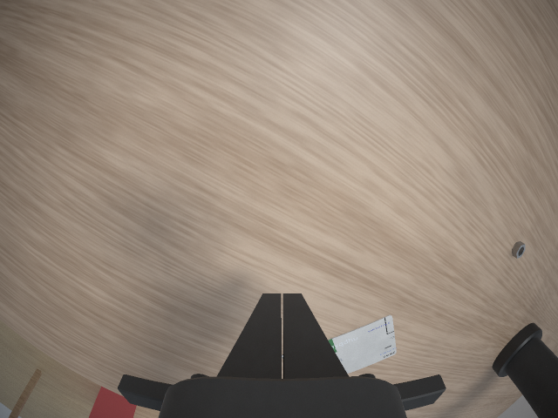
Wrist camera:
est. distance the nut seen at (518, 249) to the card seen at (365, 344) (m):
0.155
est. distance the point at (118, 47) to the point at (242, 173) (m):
0.095
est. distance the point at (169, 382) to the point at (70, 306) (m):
0.103
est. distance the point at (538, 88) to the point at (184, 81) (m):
0.250
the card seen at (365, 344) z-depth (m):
0.179
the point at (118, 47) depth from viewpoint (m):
0.101
